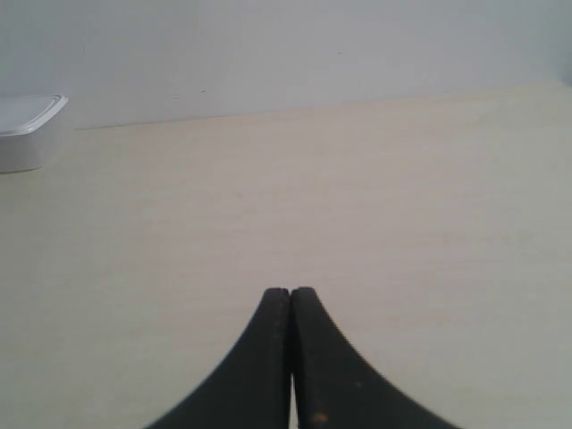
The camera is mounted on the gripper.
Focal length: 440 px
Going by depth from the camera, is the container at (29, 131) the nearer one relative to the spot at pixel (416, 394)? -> No.
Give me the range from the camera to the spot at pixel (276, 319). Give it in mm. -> 97
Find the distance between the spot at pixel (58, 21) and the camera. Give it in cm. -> 60.1
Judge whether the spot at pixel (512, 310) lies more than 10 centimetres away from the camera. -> Yes.
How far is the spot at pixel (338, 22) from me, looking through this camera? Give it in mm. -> 608
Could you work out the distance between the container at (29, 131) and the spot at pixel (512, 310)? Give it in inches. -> 22.8
